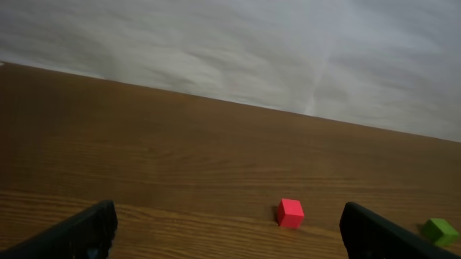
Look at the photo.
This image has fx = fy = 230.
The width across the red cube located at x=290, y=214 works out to 34 mm.
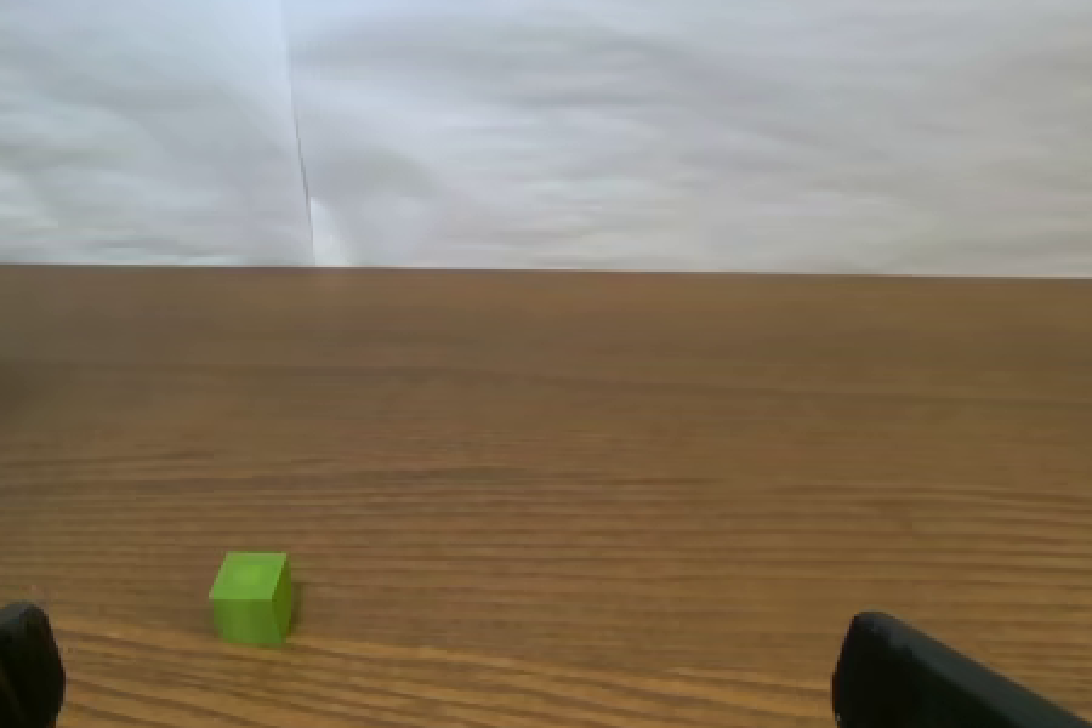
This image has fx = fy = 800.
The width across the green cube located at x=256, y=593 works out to 32 mm.
